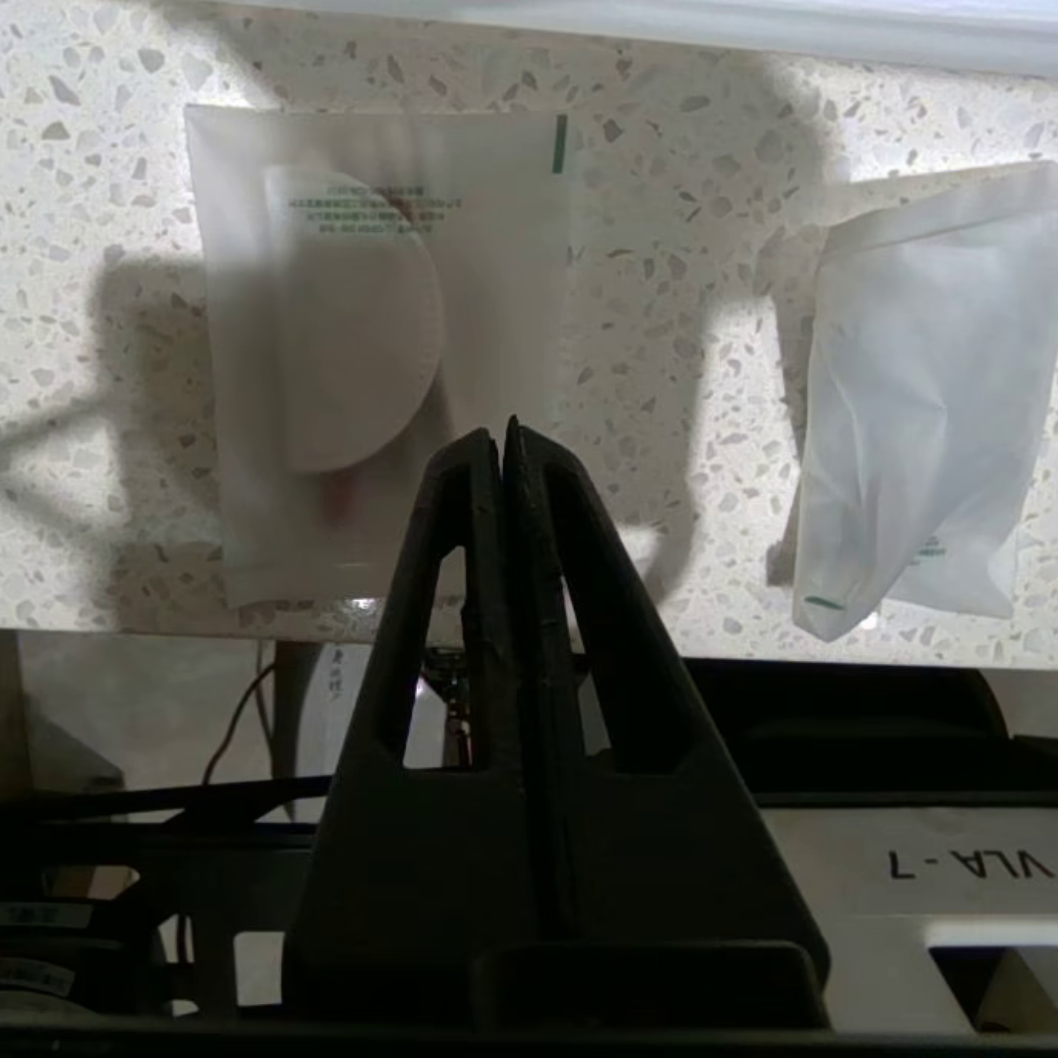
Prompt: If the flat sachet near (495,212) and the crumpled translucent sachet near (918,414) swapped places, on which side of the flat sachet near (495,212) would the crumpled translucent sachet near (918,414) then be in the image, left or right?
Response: left

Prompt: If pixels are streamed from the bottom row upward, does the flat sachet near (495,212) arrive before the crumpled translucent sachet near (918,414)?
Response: no

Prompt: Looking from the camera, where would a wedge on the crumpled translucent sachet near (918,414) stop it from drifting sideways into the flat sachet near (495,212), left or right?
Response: left

